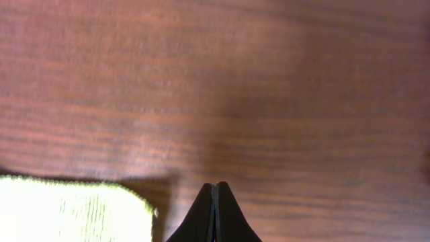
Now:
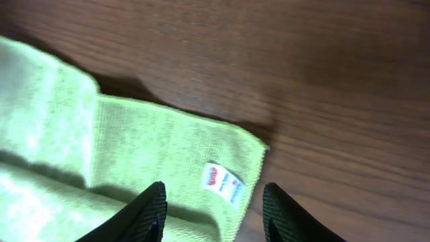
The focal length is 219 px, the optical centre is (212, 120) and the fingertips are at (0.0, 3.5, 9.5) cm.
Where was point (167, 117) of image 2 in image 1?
[14, 190]
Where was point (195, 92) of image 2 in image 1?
[56, 149]
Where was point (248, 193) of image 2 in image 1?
out of view
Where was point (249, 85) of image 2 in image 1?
[130, 129]
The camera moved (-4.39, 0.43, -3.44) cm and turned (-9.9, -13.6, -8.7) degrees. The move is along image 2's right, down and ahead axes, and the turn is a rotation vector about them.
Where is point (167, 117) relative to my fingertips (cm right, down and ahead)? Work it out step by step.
Match in image 1: (14, 190)
Lens distortion: small
Without the rotation = (14, 190) rotated by (9.9, 13.6, 8.7) degrees = (92, 121)
Shift in x = 92 - 167 = -75 px
Pixels from centre = 92 - 212 = -120 px
Depth = (focal length * move right - pixels from centre * move ahead) / shift = (219 * (-4.39) - (-120) * (-3.44)) / (-75) = (-961.41 - 412.8) / (-75) = -1374.21 / (-75) = 18.3 cm
Right of the camera = (x - centre x) * depth / focal length = (167 - 212) * 18.3 / 219 = -3.8 cm
Down from the camera = (y - centre y) * depth / focal length = (117 - 120) * 18.3 / 219 = -0.3 cm
Offset = (right, down, depth) - fingertips = (-3.8, -0.3, 18.3) - (0.0, 3.5, 9.5) = (-3.8, -3.8, 8.8) cm
Between the fingers? no
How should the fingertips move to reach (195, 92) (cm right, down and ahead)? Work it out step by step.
Match in image 1: (56, 149)
Lens distortion: small
Without the rotation = (56, 149) rotated by (9.9, 13.6, 8.7) degrees = (124, 92)
Shift in x = 124 - 195 = -71 px
Pixels from centre = 124 - 212 = -88 px
Depth = (focal length * move right - pixels from centre * move ahead) / shift = (219 * (-4.39) - (-88) * (-3.44)) / (-71) = (-961.41 - 302.72) / (-71) = -1264.13 / (-71) = 17.8 cm
Right of the camera = (x - centre x) * depth / focal length = (195 - 212) * 17.8 / 219 = -1.4 cm
Down from the camera = (y - centre y) * depth / focal length = (92 - 120) * 17.8 / 219 = -2.3 cm
Offset = (right, down, depth) - fingertips = (-1.4, -2.3, 17.8) - (0.0, 3.5, 9.5) = (-1.4, -5.8, 8.3) cm
Between the fingers? no
